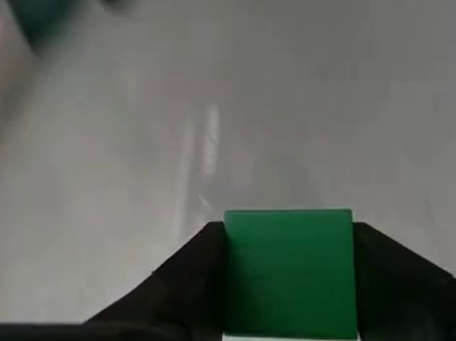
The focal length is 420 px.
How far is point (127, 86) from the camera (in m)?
0.33
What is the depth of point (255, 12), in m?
0.36
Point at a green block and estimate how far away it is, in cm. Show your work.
Pixel: (290, 276)
Opposite edges: (291, 210), (291, 337)
Span in pixels = 337 − 210 = 127 px
Real span ≈ 2.7 cm
Depth = focal length × real span / span in pixels = 420 × 2.7 / 127 = 8.9 cm
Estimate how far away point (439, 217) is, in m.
0.21
